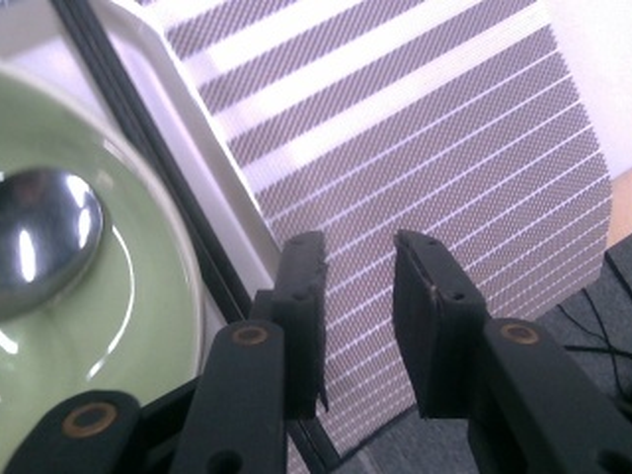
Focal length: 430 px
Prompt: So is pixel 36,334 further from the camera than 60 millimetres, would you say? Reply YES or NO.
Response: YES

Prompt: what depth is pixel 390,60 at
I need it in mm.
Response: ~177 millimetres

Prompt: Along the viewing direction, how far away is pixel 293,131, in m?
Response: ~0.171 metres

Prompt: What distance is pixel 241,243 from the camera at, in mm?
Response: ~171 millimetres

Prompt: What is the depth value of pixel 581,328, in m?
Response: ~1.020 metres

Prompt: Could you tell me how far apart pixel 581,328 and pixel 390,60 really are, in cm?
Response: ~108.2 centimetres

